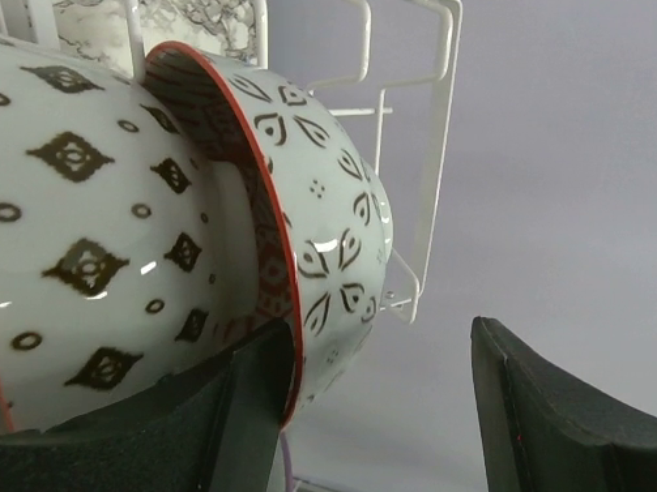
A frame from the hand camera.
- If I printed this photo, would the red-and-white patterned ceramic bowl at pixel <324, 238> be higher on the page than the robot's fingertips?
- yes
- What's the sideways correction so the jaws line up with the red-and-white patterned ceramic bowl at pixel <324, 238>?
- 13 millimetres left
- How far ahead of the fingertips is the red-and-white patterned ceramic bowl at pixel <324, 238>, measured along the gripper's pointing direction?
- 7 millimetres
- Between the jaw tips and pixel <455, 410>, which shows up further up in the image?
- the jaw tips
